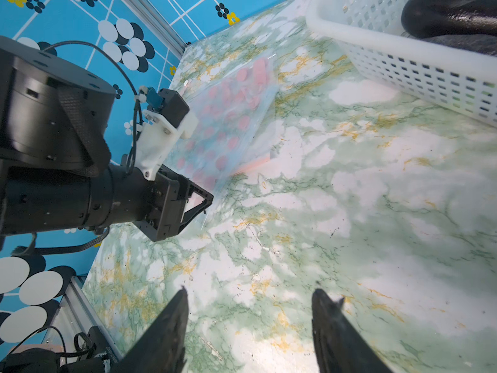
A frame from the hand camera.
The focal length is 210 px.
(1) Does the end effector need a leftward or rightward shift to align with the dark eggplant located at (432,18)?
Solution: right
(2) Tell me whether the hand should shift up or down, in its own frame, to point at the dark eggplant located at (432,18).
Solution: up
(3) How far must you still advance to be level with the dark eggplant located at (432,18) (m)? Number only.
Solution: 0.21
